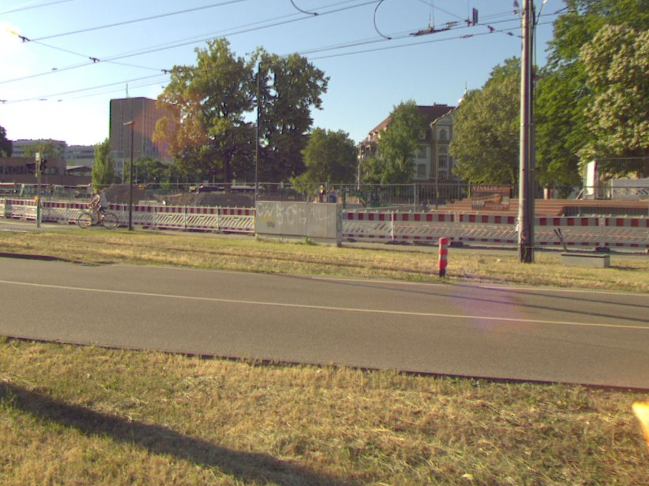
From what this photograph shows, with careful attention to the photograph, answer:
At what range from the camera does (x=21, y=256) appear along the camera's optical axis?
15754 mm

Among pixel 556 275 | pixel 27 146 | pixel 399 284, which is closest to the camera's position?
pixel 399 284

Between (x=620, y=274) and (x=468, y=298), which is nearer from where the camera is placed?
(x=468, y=298)

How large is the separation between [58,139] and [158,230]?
705 cm

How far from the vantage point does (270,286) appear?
11744 millimetres

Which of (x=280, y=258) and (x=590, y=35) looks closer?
(x=280, y=258)

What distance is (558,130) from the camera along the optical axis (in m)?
58.3

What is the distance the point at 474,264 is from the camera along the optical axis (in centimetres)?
1731

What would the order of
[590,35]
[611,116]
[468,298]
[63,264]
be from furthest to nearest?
[590,35] > [611,116] > [63,264] > [468,298]

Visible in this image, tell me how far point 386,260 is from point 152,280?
776 cm

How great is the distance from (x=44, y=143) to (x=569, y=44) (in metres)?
43.5

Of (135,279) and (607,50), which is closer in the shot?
(135,279)

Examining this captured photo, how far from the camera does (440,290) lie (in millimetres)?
12252

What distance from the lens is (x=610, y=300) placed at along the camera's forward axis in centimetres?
1157

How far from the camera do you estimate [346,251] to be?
20.3 m

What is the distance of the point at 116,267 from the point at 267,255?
560 centimetres

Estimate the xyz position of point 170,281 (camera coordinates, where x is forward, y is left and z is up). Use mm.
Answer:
(11835, 2690, -652)

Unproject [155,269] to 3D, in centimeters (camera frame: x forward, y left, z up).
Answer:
(1368, 342, -53)

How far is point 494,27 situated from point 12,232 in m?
18.6

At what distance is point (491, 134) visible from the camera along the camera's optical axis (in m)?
78.7

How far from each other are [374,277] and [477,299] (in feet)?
10.3

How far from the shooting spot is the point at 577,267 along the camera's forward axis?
57.1ft

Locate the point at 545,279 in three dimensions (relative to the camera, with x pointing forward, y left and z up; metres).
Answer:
(14.85, -4.44, -0.68)
